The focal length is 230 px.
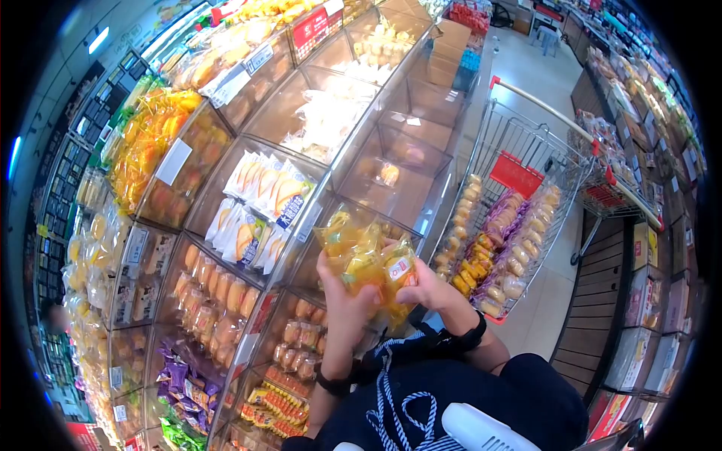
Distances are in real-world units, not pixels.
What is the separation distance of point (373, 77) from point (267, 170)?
0.60m

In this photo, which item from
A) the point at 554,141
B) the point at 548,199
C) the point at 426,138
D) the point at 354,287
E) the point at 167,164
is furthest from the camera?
the point at 426,138

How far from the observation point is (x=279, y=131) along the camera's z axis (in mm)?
696

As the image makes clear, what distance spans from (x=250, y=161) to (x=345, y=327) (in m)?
0.52

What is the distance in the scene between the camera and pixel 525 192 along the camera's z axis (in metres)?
0.81

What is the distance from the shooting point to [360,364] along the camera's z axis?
335 millimetres

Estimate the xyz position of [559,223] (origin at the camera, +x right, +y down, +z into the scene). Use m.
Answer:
(0.760, -0.026, 0.634)

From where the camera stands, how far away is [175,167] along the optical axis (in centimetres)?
36.1

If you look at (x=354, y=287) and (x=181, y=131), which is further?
(x=181, y=131)

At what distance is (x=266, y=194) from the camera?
516 mm

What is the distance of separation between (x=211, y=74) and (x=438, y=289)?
0.69 m

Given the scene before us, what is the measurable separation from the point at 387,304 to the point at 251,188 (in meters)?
0.45

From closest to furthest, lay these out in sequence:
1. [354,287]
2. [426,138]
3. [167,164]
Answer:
[354,287] → [167,164] → [426,138]

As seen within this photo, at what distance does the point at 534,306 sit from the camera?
117.1 cm

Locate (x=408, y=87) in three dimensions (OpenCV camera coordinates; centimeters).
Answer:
(21.4, -62.5, 85.8)

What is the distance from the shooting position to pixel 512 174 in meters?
0.81

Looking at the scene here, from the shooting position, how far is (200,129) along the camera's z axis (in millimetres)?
433

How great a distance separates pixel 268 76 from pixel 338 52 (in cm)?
40.7

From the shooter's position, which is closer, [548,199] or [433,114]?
[548,199]

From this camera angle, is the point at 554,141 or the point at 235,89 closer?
the point at 235,89

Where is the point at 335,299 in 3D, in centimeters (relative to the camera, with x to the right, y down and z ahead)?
(-3.1, 8.9, 28.9)

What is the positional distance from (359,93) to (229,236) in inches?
27.50

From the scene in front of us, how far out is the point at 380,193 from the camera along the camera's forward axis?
90.7 cm
